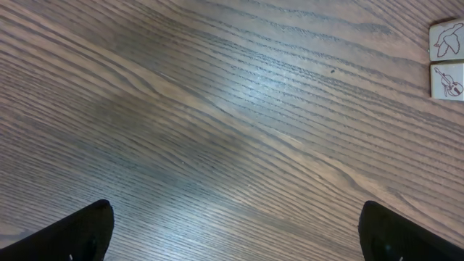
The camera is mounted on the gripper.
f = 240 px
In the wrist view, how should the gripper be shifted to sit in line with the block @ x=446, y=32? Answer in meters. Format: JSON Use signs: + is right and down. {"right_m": 0.171, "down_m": -0.061}
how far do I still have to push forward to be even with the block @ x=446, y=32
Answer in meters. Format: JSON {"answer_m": 0.132}
